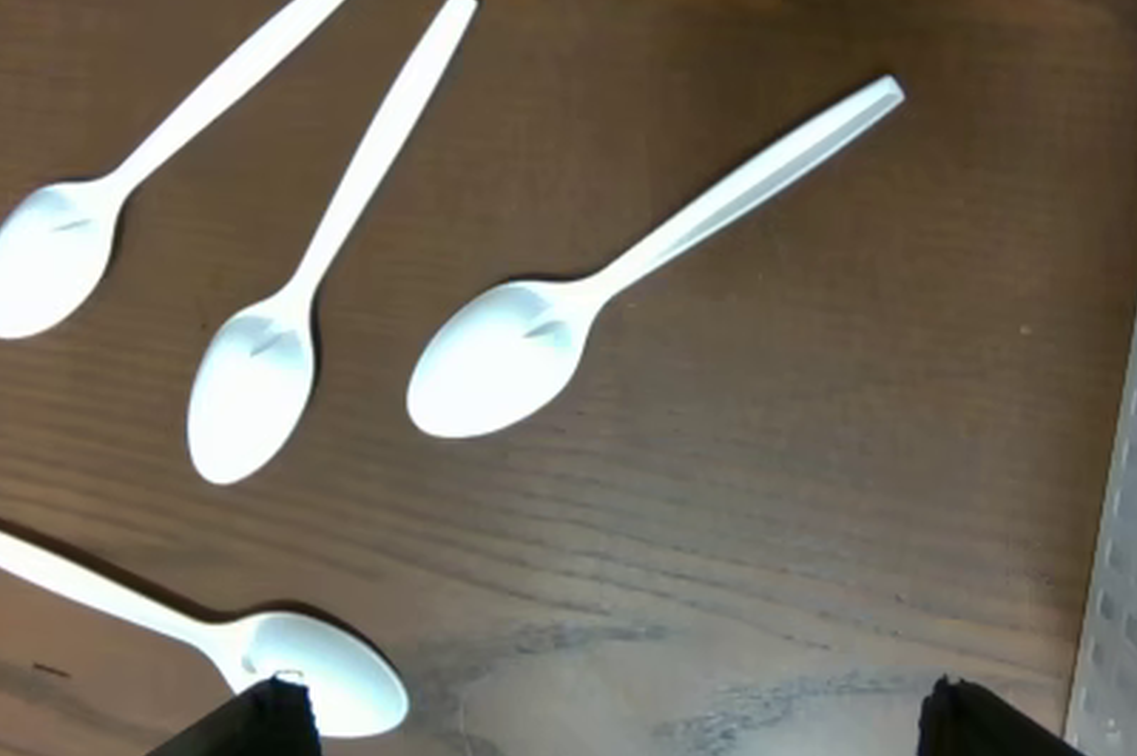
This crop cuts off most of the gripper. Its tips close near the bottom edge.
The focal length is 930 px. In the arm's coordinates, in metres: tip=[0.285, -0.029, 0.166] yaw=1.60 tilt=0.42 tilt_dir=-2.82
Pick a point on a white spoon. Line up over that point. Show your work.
White spoon: pixel (254, 376)
Where the gripper would land: (683, 488)
Offset right in the image: about -0.132 m
Offset up in the image: about 0.032 m
Image right, in the arm's axes = (cos(yaw), sin(yaw)) = (cos(1.60), sin(1.60)) = (-0.029, 1.000)
Image up, in the arm's axes = (-sin(yaw), cos(yaw)) = (-1.000, -0.029)
Move = offset right * image right + offset up * image up = -0.132 * (-0.029, 1.000) + 0.032 * (-1.000, -0.029) = (-0.028, -0.133) m
Target = tip + move = (0.285, -0.029) + (-0.028, -0.133) = (0.257, -0.162) m
Length of the move = sqrt((-0.028)^2 + (-0.133)^2) = 0.136 m
Lined up already (within 0.02 m)? 0.136 >= 0.02, so no
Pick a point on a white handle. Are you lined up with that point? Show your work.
White handle: pixel (311, 7)
Where the gripper would land: (683, 488)
Offset right in the image: about -0.113 m
Offset up in the image: about 0.143 m
Image right, in the arm's axes = (cos(yaw), sin(yaw)) = (cos(1.60), sin(1.60)) = (-0.029, 1.000)
Image up, in the arm's axes = (-sin(yaw), cos(yaw)) = (-1.000, -0.029)
Move = offset right * image right + offset up * image up = -0.113 * (-0.029, 1.000) + 0.143 * (-1.000, -0.029) = (-0.140, -0.117) m
Target = tip + move = (0.285, -0.029) + (-0.140, -0.117) = (0.145, -0.146) m
Length of the move = sqrt((-0.140)^2 + (-0.117)^2) = 0.182 m
Lined up (within 0.02 m)? 0.182 >= 0.02, so no
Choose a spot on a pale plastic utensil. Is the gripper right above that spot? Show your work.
Pale plastic utensil: pixel (294, 646)
Where the gripper would land: (683, 488)
Offset right in the image: about -0.122 m
Offset up in the image: about -0.053 m
Image right, in the arm's axes = (cos(yaw), sin(yaw)) = (cos(1.60), sin(1.60)) = (-0.029, 1.000)
Image up, in the arm's axes = (-sin(yaw), cos(yaw)) = (-1.000, -0.029)
Move = offset right * image right + offset up * image up = -0.122 * (-0.029, 1.000) + (-0.053) * (-1.000, -0.029) = (0.057, -0.120) m
Target = tip + move = (0.285, -0.029) + (0.057, -0.120) = (0.342, -0.149) m
Length of the move = sqrt(0.057^2 + (-0.120)^2) = 0.133 m
Lined up (within 0.02 m)? 0.133 >= 0.02, so no
